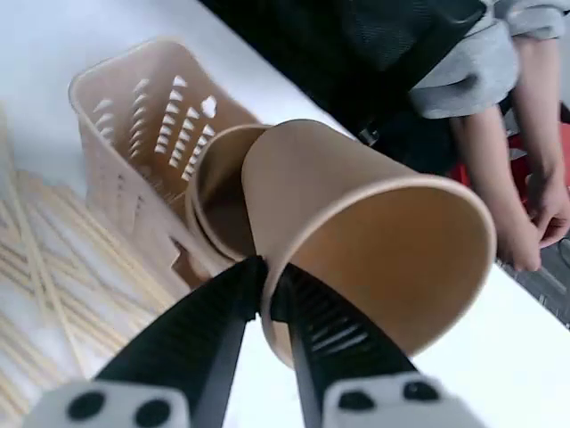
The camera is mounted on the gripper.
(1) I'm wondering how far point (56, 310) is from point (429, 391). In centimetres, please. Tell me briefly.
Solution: distance from point (429, 391) to point (56, 310) is roughly 30.1 centimetres
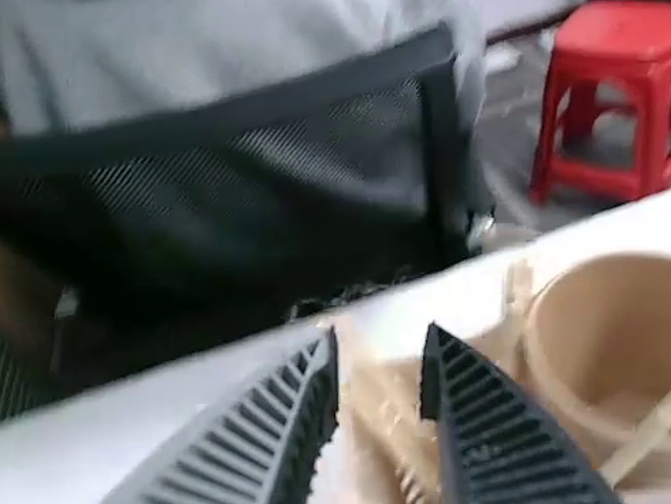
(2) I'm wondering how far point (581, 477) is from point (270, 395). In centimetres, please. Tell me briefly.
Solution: distance from point (270, 395) to point (581, 477) is roughly 4.9 centimetres
